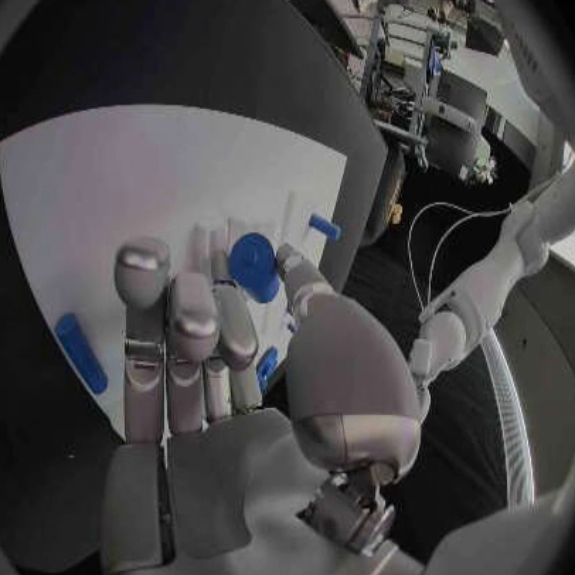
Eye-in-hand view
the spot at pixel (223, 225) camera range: 142mm
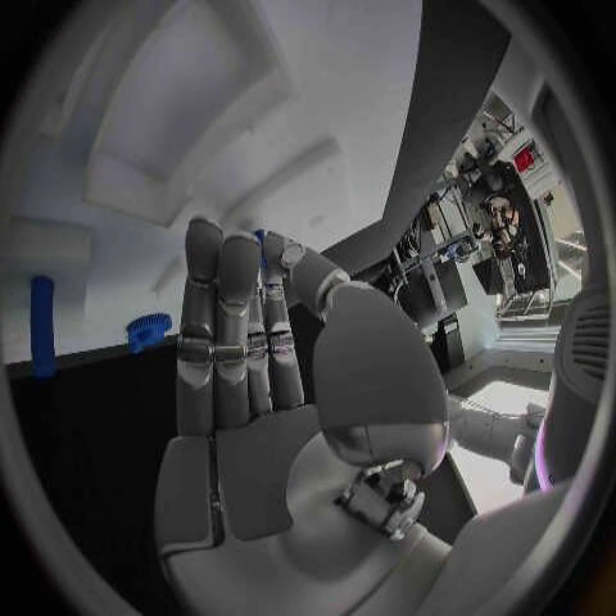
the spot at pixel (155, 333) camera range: 170mm
